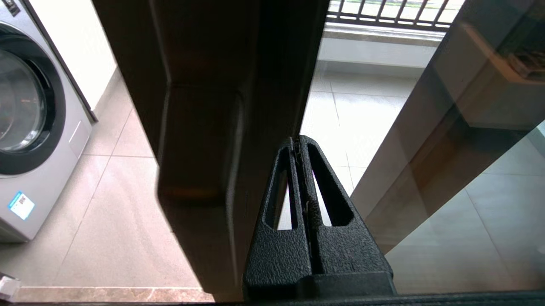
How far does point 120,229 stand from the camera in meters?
1.144

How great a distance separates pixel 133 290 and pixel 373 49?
1.886 m

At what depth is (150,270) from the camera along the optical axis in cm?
106.6

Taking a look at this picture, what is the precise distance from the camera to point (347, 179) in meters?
1.406

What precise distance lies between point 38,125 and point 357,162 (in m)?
1.418

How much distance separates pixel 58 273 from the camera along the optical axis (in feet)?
3.337

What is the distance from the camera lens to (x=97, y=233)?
1.122 meters

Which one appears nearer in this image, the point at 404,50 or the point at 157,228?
the point at 157,228

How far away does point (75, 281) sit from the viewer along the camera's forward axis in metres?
1.001

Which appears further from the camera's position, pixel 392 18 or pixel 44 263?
pixel 392 18

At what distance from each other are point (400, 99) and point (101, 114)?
1.804 meters

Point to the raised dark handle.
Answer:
(200,140)

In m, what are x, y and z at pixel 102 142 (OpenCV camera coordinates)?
(-0.861, -0.065, 1.377)

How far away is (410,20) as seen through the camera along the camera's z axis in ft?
6.042

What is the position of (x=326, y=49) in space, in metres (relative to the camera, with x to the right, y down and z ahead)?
(0.367, -0.710, 1.828)

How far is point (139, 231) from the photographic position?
114.9 cm

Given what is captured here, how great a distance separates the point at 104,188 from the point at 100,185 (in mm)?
23
